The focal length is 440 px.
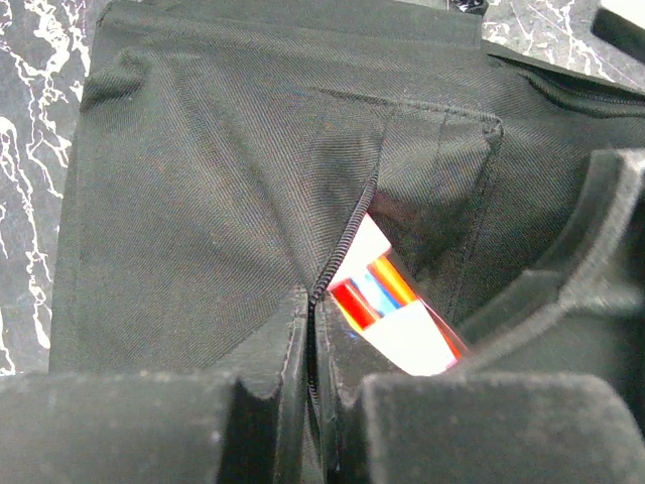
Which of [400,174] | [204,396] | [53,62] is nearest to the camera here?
[204,396]

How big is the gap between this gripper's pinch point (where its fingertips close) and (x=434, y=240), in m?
0.10

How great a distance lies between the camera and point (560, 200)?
0.22m

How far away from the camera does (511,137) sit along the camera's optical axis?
0.22 metres

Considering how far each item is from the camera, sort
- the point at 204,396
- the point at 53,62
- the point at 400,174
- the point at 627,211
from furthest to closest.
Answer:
the point at 53,62 > the point at 400,174 > the point at 627,211 > the point at 204,396

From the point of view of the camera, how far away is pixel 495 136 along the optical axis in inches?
8.53

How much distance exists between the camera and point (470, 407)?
0.105 feet

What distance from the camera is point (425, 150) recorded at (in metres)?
0.21

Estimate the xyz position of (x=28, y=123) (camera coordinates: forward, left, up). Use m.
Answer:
(0.371, 0.254, 0.102)

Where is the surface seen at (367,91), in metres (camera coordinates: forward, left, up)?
(0.231, -0.024, 0.079)

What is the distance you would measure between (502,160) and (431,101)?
4.7 cm

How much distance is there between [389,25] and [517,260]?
0.471 ft

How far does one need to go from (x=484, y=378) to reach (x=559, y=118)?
0.23 meters

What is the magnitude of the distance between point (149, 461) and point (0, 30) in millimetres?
486

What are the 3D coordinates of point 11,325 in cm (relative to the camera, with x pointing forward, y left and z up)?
(37.5, 27.3, -7.3)

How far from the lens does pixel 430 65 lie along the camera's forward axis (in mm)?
231

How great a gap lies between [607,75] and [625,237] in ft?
0.75

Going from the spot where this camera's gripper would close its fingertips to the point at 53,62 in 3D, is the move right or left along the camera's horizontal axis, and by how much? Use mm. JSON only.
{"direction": "left", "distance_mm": 225}

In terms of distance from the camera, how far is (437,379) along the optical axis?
1.29 inches

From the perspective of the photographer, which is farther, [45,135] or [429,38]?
[45,135]

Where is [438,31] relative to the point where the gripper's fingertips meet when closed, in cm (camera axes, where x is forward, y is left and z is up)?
(8.2, -6.6, 13.1)

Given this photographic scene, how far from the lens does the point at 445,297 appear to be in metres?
0.23

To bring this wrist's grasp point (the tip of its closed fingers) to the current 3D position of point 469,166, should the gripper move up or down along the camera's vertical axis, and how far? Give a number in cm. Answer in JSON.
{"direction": "up", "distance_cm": 5.6}

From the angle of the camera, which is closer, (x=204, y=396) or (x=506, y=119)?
(x=204, y=396)

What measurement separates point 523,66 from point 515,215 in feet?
0.26

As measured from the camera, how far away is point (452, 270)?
9.16 inches

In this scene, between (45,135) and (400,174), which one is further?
(45,135)
